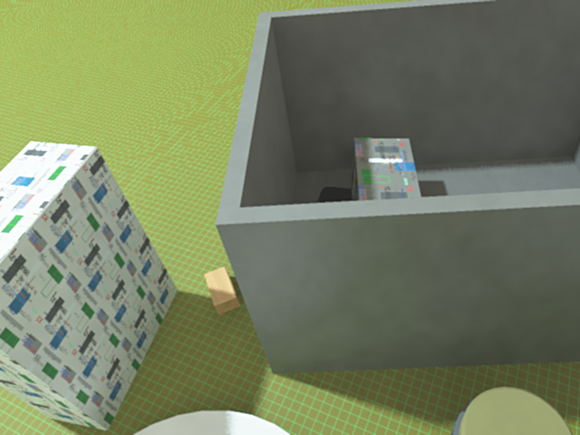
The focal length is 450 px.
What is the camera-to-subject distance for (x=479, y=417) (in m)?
0.272

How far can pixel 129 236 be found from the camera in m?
0.430

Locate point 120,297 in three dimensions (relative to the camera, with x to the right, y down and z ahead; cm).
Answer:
(-15.4, 7.3, 42.7)

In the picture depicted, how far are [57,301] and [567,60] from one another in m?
0.557

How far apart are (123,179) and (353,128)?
0.340 m

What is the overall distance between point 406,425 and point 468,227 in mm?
214

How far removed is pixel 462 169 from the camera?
0.594 metres

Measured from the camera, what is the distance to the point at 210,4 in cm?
106.9

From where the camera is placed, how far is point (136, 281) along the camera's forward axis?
1.471 feet

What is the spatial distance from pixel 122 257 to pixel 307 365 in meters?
0.197

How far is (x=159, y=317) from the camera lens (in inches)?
19.48

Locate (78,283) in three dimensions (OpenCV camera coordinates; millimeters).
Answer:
(-166, 52, 373)

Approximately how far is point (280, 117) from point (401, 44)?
0.154 meters

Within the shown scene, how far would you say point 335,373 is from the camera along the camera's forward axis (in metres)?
0.435

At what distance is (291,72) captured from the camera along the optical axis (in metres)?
0.519

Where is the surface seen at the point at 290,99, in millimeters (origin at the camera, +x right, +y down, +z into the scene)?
(1, -142, 546)

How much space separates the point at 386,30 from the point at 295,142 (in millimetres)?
182

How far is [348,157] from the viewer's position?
1.993 ft
